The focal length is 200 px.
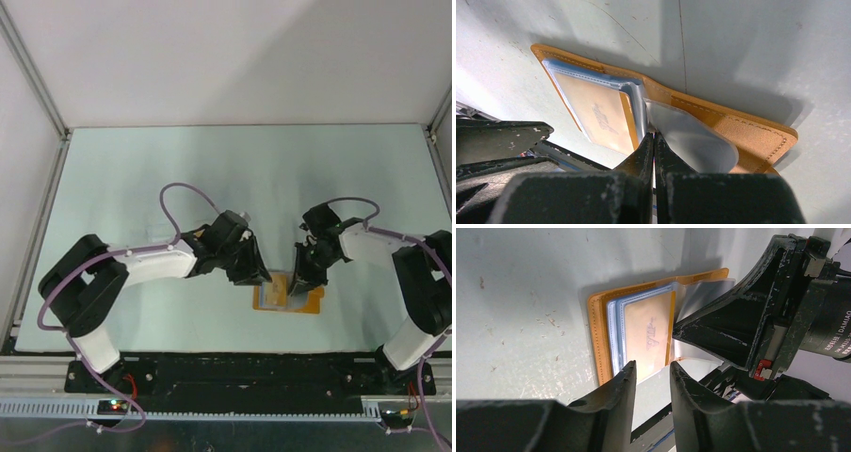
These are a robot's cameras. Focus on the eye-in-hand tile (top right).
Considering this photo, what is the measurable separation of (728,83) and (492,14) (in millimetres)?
153

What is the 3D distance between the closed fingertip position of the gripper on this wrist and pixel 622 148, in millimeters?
38

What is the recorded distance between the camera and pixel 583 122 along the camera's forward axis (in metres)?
0.17

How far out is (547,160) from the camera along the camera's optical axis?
0.406 feet

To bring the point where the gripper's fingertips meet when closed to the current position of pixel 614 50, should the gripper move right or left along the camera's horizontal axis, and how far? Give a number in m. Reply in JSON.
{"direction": "left", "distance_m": 0.020}

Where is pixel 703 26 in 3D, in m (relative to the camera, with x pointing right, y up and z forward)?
(0.018, 0.032, 0.075)

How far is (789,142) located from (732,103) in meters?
0.03

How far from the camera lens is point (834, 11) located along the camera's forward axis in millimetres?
56

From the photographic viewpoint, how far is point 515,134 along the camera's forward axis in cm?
13.7

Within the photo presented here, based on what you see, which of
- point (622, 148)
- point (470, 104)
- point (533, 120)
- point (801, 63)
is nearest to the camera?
point (801, 63)

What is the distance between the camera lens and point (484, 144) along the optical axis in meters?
0.13

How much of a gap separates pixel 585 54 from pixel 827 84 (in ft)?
0.38

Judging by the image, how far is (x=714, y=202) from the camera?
31mm

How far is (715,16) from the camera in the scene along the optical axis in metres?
0.07

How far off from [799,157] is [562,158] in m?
0.36

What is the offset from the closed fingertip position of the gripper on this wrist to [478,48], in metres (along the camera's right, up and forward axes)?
(-0.159, 0.075, 0.029)

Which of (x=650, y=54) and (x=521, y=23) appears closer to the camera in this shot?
(x=650, y=54)

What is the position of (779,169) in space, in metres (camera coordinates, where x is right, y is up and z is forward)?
(0.074, -0.033, 0.118)

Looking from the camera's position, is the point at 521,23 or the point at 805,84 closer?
the point at 805,84

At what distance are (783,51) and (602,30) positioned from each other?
0.08m

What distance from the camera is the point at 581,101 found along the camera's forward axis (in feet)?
0.47

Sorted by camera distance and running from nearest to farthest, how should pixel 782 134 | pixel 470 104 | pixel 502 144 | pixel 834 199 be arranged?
pixel 782 134, pixel 834 199, pixel 502 144, pixel 470 104

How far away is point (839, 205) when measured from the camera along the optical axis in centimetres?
11.8

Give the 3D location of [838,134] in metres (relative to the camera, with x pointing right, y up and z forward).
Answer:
(0.077, -0.009, 0.084)

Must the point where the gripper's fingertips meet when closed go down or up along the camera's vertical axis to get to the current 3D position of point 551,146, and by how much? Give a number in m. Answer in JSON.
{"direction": "down", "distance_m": 0.041}

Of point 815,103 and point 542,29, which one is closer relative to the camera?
point 815,103
